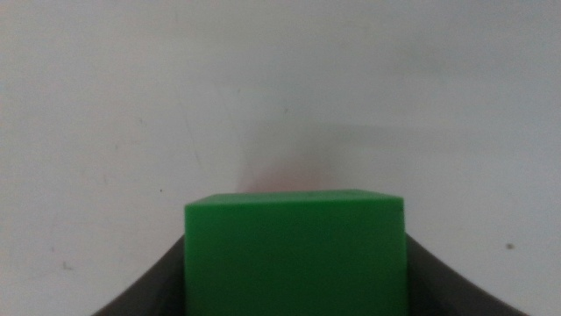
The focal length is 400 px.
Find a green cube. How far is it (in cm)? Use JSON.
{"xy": [294, 253], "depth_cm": 9.5}
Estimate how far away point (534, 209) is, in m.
0.227
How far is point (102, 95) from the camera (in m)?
0.220
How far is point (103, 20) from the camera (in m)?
0.226
